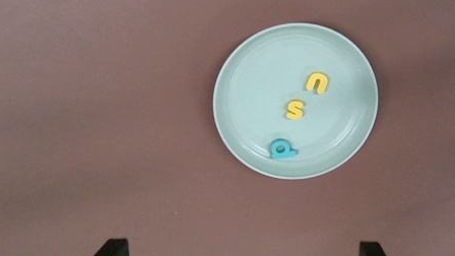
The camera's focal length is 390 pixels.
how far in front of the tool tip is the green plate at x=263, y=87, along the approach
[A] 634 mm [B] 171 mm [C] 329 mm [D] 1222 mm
C
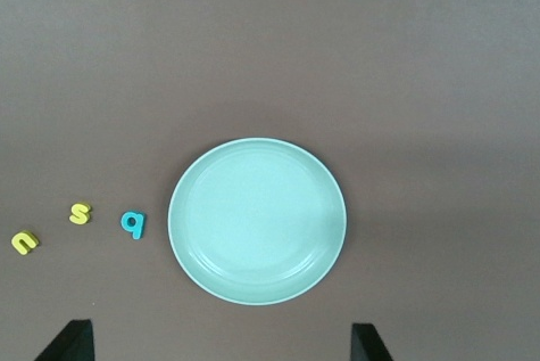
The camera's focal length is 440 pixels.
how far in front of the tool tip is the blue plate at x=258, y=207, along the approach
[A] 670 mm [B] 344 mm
B
